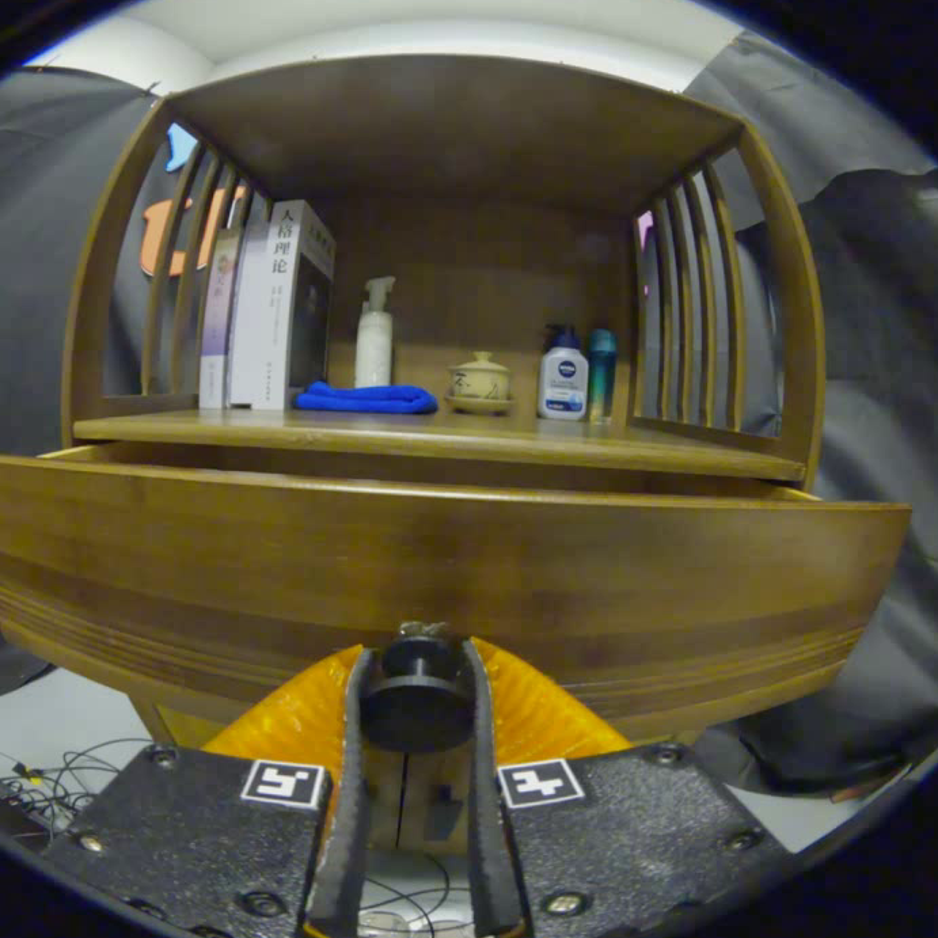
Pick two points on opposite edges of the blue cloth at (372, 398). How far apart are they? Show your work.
Actual size ≈ 14.0 cm
Edges: (298, 395), (436, 401)
Size in the image = √((436 − 298)² + (401 − 395)²) = 138 px
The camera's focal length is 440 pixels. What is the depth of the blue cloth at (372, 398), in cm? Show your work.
Depth = focal length × actual size / size in the image = 440 × 14.0 / 138 = 44.6 cm
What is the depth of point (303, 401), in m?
0.420
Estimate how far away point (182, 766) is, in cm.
5.3
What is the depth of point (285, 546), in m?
0.132
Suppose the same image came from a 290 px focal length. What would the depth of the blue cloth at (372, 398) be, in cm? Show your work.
Depth = focal length × actual size / size in the image = 290 × 14.0 / 138 = 29.4 cm
